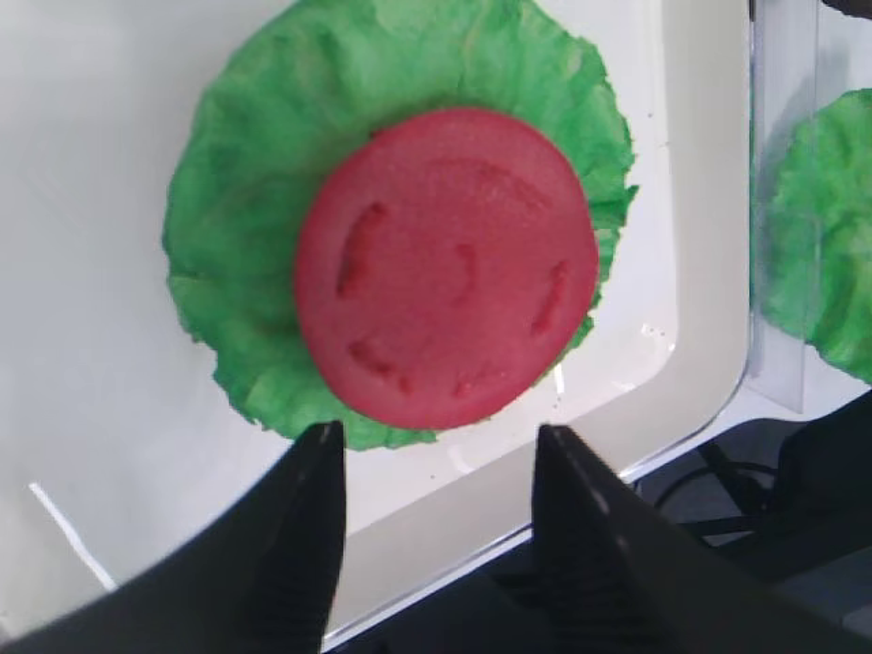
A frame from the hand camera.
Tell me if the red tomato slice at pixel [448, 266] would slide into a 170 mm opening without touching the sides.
Yes
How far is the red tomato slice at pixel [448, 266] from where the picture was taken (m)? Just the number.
0.16
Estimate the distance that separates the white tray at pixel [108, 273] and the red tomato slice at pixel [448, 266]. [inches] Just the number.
3
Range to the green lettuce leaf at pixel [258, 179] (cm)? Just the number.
14
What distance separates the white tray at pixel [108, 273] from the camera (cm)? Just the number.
16
